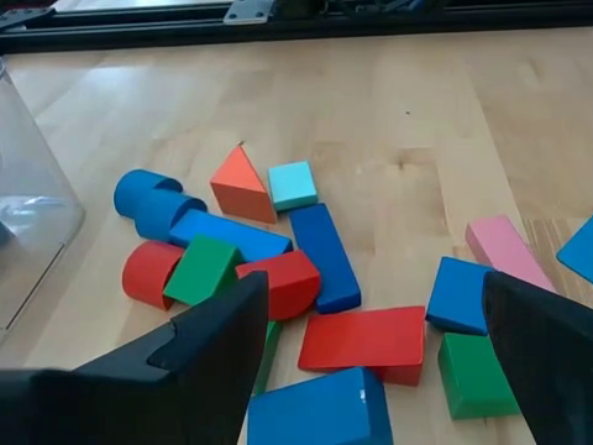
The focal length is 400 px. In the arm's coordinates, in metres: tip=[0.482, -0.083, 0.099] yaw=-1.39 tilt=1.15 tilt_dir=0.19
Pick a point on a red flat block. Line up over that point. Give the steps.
Red flat block: pixel (363, 339)
Where the gripper would land: (371, 406)
Error right in the picture ≈ -0.001 m
Error up in the picture ≈ 0.034 m
Picture right, in the arm's axes = (cos(yaw), sin(yaw)) = (cos(-1.39), sin(-1.39)) = (0.180, -0.984)
Picture up, in the arm's axes = (-sin(yaw), cos(yaw)) = (0.984, 0.180)
Move = error right × picture right + error up × picture up = -0.001 × (0.180, -0.984) + 0.034 × (0.984, 0.180) = (0.033, 0.007) m
Goal = tip + move = (0.482, -0.083) + (0.033, 0.007) = (0.515, -0.076) m
Length of the move = √(0.033² + 0.007²) = 0.034 m
Already lined up (within 0.02 m)? 0.034 ≥ 0.02, so no
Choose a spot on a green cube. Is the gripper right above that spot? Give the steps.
Green cube: pixel (476, 373)
Where the gripper would land: (371, 406)
Error right in the picture ≈ 0.045 m
Error up in the picture ≈ 0.012 m
Picture right, in the arm's axes = (cos(yaw), sin(yaw)) = (cos(-1.39), sin(-1.39)) = (0.180, -0.984)
Picture up, in the arm's axes = (-sin(yaw), cos(yaw)) = (0.984, 0.180)
Move = error right × picture right + error up × picture up = 0.045 × (0.180, -0.984) + 0.012 × (0.984, 0.180) = (0.020, -0.042) m
Goal = tip + move = (0.482, -0.083) + (0.020, -0.042) = (0.502, -0.125) m
Length of the move = √(0.020² + (-0.042)²) = 0.047 m
Lined up (within 0.02 m)? 0.047 ≥ 0.02, so no
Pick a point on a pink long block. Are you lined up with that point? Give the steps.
Pink long block: pixel (507, 247)
Where the gripper would land: (371, 406)
Error right in the picture ≈ 0.081 m
Error up in the picture ≈ 0.086 m
Picture right, in the arm's axes = (cos(yaw), sin(yaw)) = (cos(-1.39), sin(-1.39)) = (0.180, -0.984)
Picture up, in the arm's axes = (-sin(yaw), cos(yaw)) = (0.984, 0.180)
Move = error right × picture right + error up × picture up = 0.081 × (0.180, -0.984) + 0.086 × (0.984, 0.180) = (0.099, -0.064) m
Goal = tip + move = (0.482, -0.083) + (0.099, -0.064) = (0.581, -0.147) m
Length of the move = √(0.099² + (-0.064)²) = 0.118 m
Lined up (within 0.02 m)? 0.118 ≥ 0.02, so no
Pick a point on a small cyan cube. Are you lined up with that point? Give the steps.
Small cyan cube: pixel (294, 186)
Where the gripper would land: (371, 406)
Error right in the picture ≈ -0.041 m
Error up in the picture ≈ 0.143 m
Picture right, in the arm's axes = (cos(yaw), sin(yaw)) = (cos(-1.39), sin(-1.39)) = (0.180, -0.984)
Picture up, in the arm's axes = (-sin(yaw), cos(yaw)) = (0.984, 0.180)
Move = error right × picture right + error up × picture up = -0.041 × (0.180, -0.984) + 0.143 × (0.984, 0.180) = (0.133, 0.066) m
Goal = tip + move = (0.482, -0.083) + (0.133, 0.066) = (0.615, -0.017) m
Length of the move = √(0.133² + 0.066²) = 0.148 m
Lined up (within 0.02 m)? 0.148 ≥ 0.02, so no
